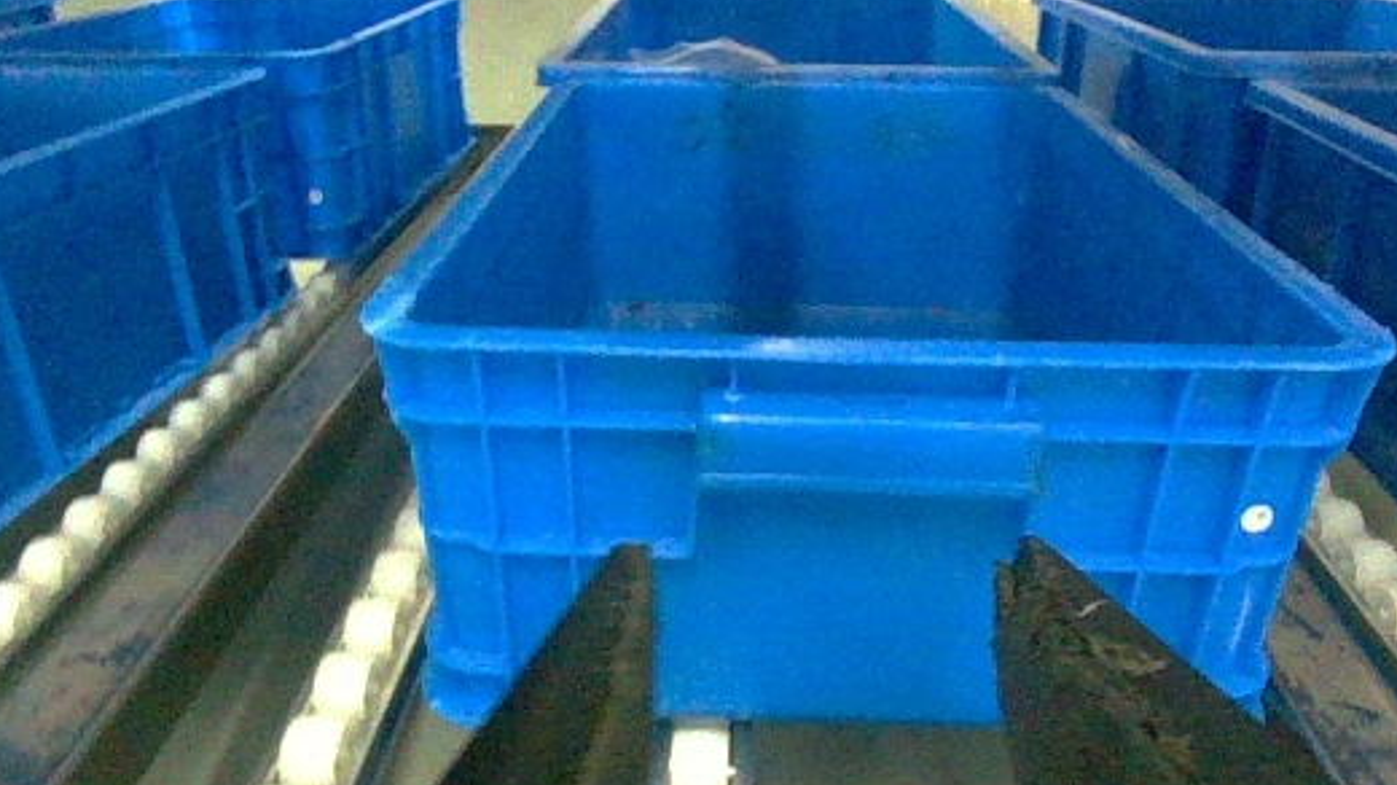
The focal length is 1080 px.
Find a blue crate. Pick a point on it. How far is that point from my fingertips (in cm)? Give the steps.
Where the fingertips would meet: at (792, 630), depth ≈ 10.1 cm
Blue crate: at (1030, 299), depth ≈ 69.3 cm
Ahead = object depth − fingertip depth = 69.3 − 10.1 = 59.2 cm
Right of the fingertips ≈ 20.5 cm
Down from the fingertips ≈ -7.9 cm
Straight-line distance = √(ahead² + right² + down²) = √(59.2² + 20.5² + (-7.9)²) = 63.1 cm
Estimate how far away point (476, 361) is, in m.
0.327
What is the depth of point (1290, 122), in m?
0.653
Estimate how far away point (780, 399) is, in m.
0.325
